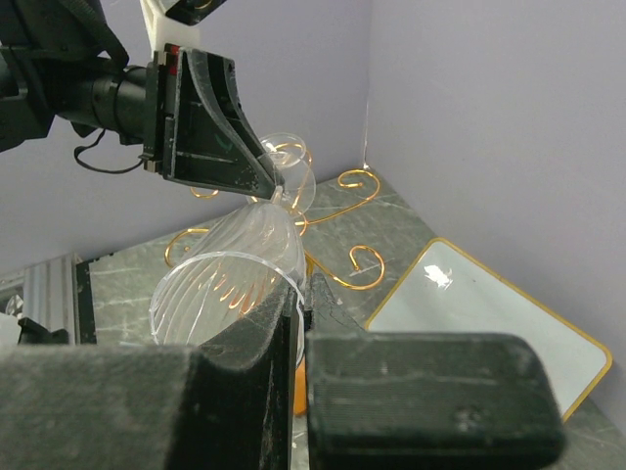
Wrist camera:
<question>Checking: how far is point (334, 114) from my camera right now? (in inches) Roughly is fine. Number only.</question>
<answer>35</answer>
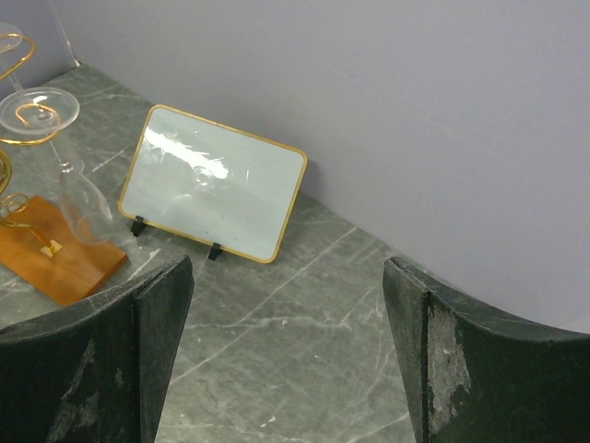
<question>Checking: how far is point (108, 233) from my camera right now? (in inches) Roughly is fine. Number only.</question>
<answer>22</answer>
